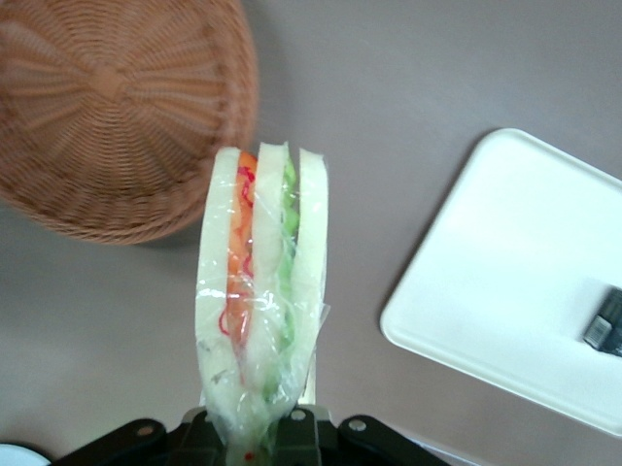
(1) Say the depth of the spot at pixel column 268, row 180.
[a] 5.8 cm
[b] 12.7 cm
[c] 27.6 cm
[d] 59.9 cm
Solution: b
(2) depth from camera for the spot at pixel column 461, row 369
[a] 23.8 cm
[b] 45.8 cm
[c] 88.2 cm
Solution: b
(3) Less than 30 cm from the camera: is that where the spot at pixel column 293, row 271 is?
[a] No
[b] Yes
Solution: b
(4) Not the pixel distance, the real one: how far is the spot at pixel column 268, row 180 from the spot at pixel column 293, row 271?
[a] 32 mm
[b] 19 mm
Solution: a
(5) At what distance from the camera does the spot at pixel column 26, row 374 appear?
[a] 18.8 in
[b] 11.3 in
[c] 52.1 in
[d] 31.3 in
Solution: a
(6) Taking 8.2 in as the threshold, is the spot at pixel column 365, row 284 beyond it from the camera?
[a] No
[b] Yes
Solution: b
